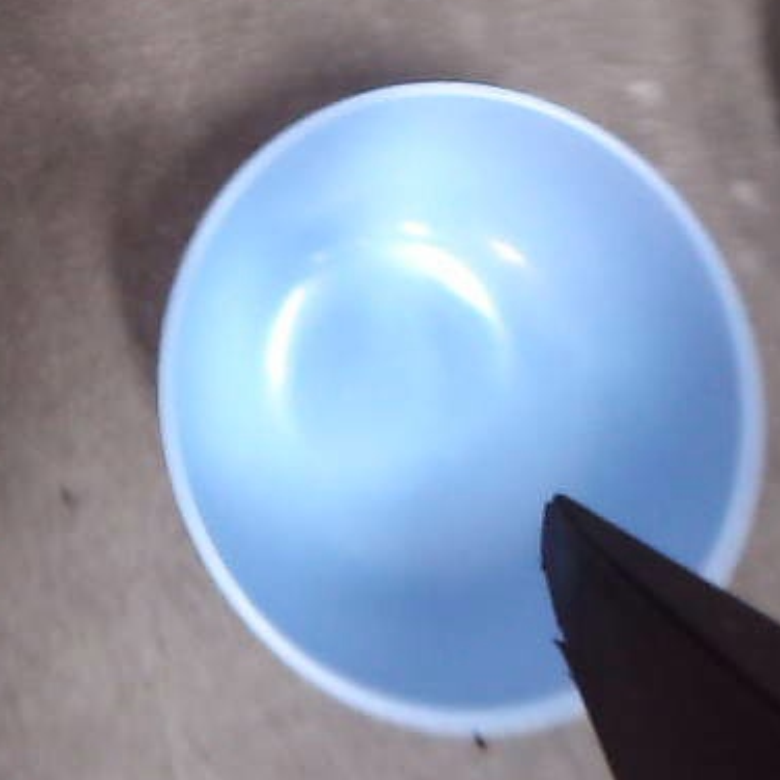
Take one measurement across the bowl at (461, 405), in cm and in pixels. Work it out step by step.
Physical span ≈ 14.0 cm
Opposite edges: (229, 604), (679, 198)
Span in the image = √((679 − 229)² + (604 − 198)²) = 606 px
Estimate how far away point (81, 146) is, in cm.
25.2
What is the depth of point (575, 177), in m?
0.23
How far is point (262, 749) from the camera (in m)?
0.24
